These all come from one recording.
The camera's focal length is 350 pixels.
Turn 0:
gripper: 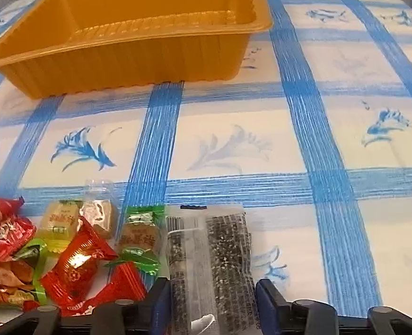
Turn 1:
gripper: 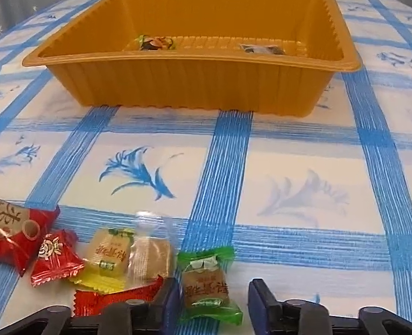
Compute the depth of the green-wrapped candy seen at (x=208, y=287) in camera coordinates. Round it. 6 inches
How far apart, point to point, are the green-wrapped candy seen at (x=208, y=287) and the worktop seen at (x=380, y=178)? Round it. 6 inches
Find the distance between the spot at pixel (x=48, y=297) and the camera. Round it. 7 inches
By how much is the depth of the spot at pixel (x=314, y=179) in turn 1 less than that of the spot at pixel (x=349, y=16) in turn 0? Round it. 7 inches
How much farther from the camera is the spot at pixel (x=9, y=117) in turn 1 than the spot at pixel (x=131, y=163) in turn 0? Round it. 3 inches
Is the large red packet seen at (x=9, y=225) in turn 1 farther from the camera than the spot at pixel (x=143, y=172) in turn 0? no
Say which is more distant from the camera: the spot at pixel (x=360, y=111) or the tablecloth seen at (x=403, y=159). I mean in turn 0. the spot at pixel (x=360, y=111)
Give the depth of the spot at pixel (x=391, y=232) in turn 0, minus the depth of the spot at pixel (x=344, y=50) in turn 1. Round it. -2 inches
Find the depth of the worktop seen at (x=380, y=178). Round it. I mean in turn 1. 9 inches
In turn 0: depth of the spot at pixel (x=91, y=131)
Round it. 11 inches
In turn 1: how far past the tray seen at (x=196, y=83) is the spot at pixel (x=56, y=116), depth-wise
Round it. 2 inches
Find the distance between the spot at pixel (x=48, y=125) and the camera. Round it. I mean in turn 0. 12 inches
